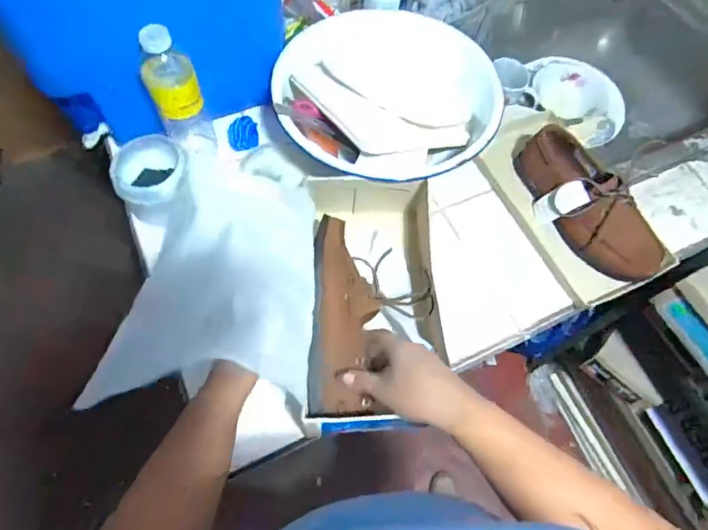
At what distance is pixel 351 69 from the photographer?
69.4 cm

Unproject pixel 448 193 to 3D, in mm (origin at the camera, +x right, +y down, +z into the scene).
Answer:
(137, -103, 683)

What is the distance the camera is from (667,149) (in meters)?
0.805

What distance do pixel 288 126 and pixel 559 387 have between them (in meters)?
1.088

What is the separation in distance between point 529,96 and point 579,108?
5.56 inches

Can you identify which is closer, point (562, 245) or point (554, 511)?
point (554, 511)

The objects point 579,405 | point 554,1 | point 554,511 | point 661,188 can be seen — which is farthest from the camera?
point 579,405

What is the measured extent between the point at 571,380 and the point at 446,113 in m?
0.909

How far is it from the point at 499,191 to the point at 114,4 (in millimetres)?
552

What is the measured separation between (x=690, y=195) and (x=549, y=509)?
22.55 inches

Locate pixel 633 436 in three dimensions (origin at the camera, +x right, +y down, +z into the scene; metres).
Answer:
(0.663, 0.407, 1.120)

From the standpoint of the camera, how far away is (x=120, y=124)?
642 mm

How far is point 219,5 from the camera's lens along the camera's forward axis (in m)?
0.618

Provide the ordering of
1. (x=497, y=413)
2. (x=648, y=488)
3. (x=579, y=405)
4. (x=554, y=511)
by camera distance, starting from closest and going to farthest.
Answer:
1. (x=554, y=511)
2. (x=497, y=413)
3. (x=648, y=488)
4. (x=579, y=405)

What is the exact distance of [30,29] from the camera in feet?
1.707

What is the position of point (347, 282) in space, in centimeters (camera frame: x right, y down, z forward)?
(-0.7, 2.1, 54.5)

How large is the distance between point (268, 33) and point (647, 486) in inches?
50.48

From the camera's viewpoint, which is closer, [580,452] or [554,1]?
[554,1]

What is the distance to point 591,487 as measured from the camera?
358 millimetres

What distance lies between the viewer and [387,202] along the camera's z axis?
0.649 m

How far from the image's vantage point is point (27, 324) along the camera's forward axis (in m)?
1.622

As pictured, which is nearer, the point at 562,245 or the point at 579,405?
the point at 562,245

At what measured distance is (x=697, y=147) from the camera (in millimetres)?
775
